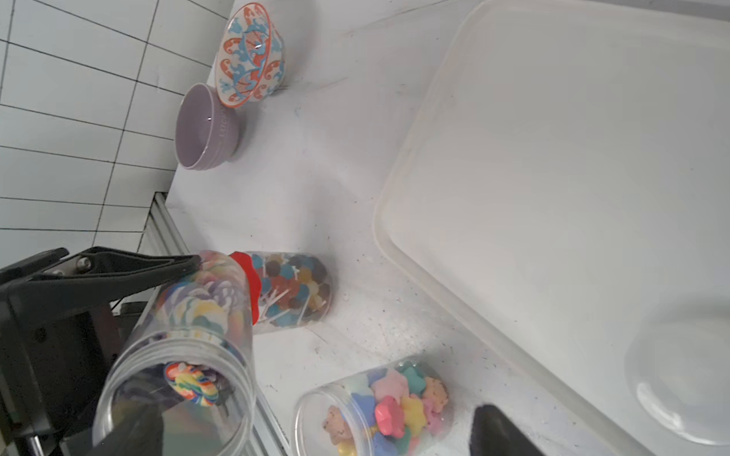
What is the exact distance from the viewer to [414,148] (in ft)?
1.16

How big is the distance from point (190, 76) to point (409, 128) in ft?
1.54

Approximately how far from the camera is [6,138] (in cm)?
49.3

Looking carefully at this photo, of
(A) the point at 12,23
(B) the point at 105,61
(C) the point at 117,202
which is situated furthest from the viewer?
(C) the point at 117,202

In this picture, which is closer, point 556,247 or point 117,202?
point 556,247

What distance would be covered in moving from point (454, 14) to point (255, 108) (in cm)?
29.5

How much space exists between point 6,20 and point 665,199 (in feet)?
2.31

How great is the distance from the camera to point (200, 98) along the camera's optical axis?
0.51 meters

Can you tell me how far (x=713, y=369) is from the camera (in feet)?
0.78

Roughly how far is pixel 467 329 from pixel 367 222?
0.427 ft

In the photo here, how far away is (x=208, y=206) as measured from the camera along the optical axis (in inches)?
23.08

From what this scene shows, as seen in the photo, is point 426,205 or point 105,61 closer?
point 426,205

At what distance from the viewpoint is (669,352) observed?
0.25 m

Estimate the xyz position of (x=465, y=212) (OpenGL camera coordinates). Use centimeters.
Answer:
(7.8, 1.3, -32.3)

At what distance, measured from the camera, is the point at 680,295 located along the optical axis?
24.6cm

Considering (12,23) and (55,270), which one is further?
(12,23)

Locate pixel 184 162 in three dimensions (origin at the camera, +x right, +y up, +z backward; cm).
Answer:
(-26.2, 8.9, -51.9)

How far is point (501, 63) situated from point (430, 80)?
6.2 centimetres

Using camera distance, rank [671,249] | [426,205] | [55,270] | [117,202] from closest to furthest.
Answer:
[55,270]
[671,249]
[426,205]
[117,202]

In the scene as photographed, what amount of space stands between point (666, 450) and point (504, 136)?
0.662ft

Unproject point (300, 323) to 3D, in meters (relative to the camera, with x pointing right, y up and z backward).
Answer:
(-0.069, -0.090, -0.390)

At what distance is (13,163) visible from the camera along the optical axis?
1.688ft

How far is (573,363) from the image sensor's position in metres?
0.28
